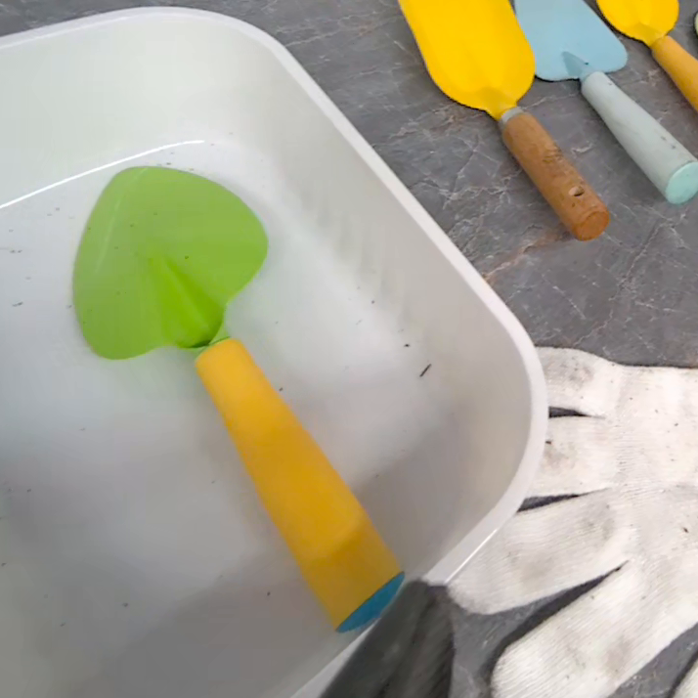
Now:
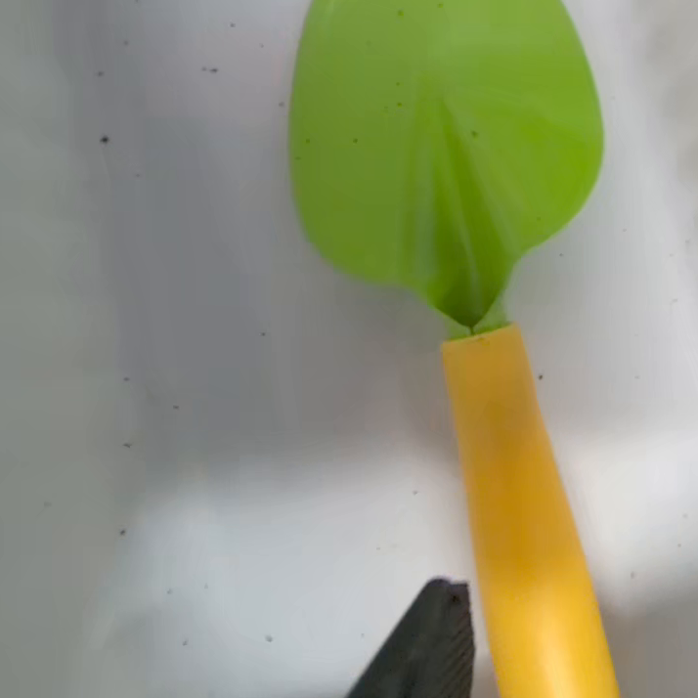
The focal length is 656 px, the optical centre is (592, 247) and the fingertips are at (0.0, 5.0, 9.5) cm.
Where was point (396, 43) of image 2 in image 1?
[132, 240]
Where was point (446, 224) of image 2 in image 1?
[180, 307]
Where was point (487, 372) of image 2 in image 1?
[223, 361]
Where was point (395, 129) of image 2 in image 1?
[139, 276]
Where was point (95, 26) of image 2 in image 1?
out of view
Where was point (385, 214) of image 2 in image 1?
[144, 320]
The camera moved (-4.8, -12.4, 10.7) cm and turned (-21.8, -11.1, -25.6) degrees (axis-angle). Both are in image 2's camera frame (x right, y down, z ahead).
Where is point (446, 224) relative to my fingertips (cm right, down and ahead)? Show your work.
In image 1: (180, 307)
Lens distortion: small
Corrected for the turn = (180, 307) rotated by (21.8, 11.1, 25.6) degrees = (380, -93)
Shift in y = -93 - 224 = -317 px
Pixels from centre = -93 - 247 = -340 px
Depth = (focal length * move down - pixels from centre * move ahead) / shift = (656 * (-12.4) - (-340) * 10.7) / (-317) = (-8134.4 - (-3638)) / (-317) = -4496.4 / (-317) = 14.2 cm
Right of the camera = (x - centre x) * depth / focal length = (446 - 592) * 14.2 / 656 = -3.2 cm
Down from the camera = (y - centre y) * depth / focal length = (224 - 247) * 14.2 / 656 = -0.5 cm
From the fingertips = (right, down, depth) - fingertips = (-3.2, -0.5, 14.2) - (0.0, 5.0, 9.5) = (-3.2, -5.5, 4.7) cm
Between the fingers? no
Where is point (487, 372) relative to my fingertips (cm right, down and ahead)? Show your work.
In image 1: (223, 361)
Lens distortion: small
Corrected for the turn = (223, 361) rotated by (21.8, 11.1, 25.6) degrees = (402, -22)
Shift in y = -22 - 372 = -394 px
Pixels from centre = -22 - 247 = -269 px
Depth = (focal length * move down - pixels from centre * move ahead) / shift = (656 * (-12.4) - (-269) * 10.7) / (-394) = (-8134.4 - (-2878.3)) / (-394) = -5256.1 / (-394) = 13.3 cm
Right of the camera = (x - centre x) * depth / focal length = (487 - 592) * 13.3 / 656 = -2.1 cm
Down from the camera = (y - centre y) * depth / focal length = (372 - 247) * 13.3 / 656 = 2.5 cm
From the fingertips = (right, down, depth) - fingertips = (-2.1, 2.5, 13.3) - (0.0, 5.0, 9.5) = (-2.1, -2.5, 3.8) cm
Between the fingers? no
